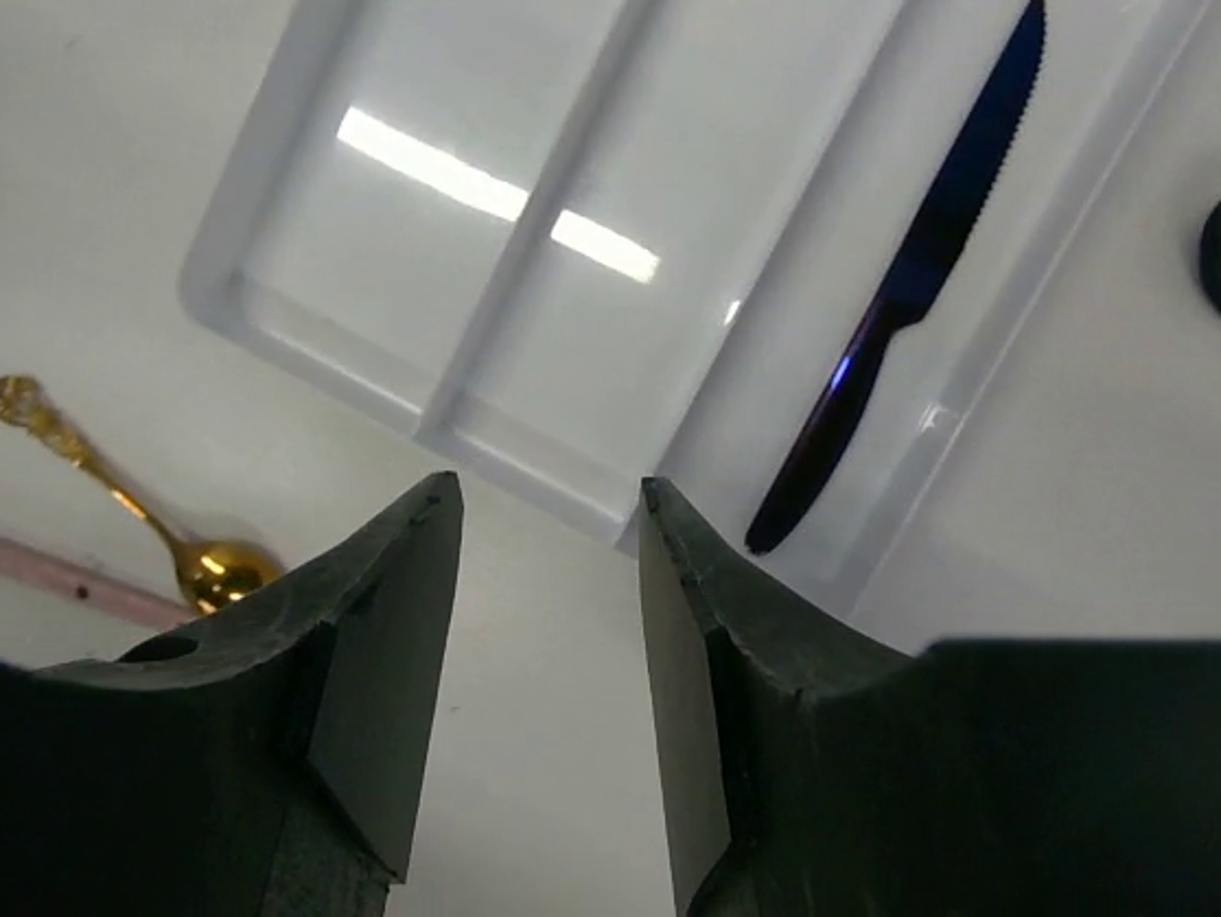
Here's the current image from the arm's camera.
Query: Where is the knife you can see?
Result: The knife is in the right-hand compartment of the white tray.
Query: Find the true width of the dark blue knife at (915,283). Measure in cm. Digits only.
Result: 1.9
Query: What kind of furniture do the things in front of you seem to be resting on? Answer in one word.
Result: Table
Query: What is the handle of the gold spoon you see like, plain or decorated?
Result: Decorated with ornate shapes
Query: I'm curious how long the dark blue knife at (915,283) is. Measure in cm. Digits only.
Result: 20.3
Query: Distance of the dark blue knife at (915,283) from the lens in cm? Digits only.
Result: 30.1
